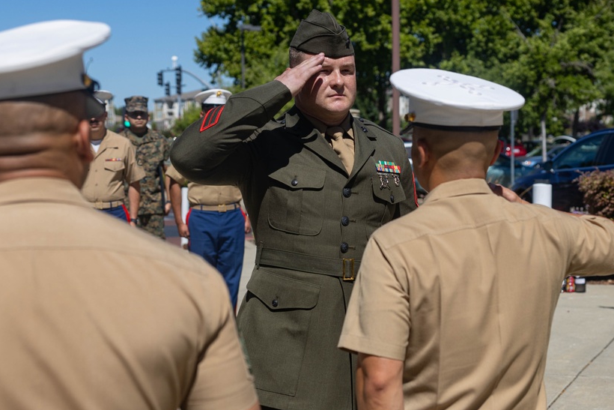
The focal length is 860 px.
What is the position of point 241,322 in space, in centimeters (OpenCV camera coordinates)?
(-25, 45, 331)

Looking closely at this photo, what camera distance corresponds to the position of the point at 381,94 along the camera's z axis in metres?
43.3

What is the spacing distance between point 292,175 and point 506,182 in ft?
64.2

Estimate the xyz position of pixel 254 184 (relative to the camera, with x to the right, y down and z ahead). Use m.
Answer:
(-0.21, -0.08, 3.42)

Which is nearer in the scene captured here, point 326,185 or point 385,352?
point 385,352

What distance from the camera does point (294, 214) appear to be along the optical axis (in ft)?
10.8

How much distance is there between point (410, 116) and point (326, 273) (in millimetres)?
956

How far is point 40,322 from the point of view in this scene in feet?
4.65

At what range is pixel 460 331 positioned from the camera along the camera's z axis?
2.21m

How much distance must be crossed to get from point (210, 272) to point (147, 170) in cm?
785

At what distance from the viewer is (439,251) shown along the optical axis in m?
2.21

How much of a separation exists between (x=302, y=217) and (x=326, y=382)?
621 millimetres

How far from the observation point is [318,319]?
320cm

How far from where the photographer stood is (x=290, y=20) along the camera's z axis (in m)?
36.2

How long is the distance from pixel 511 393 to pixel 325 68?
64.0 inches

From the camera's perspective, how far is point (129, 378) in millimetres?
1466

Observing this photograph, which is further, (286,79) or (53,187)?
(286,79)

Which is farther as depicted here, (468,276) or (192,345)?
(468,276)

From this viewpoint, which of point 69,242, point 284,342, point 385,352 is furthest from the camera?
point 284,342

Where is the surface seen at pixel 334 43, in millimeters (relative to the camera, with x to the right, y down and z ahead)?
(110, -651, 3456)

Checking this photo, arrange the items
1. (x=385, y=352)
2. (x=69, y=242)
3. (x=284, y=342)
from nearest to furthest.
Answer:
(x=69, y=242)
(x=385, y=352)
(x=284, y=342)

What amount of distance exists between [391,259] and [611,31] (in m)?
38.1

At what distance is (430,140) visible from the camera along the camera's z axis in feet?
7.84
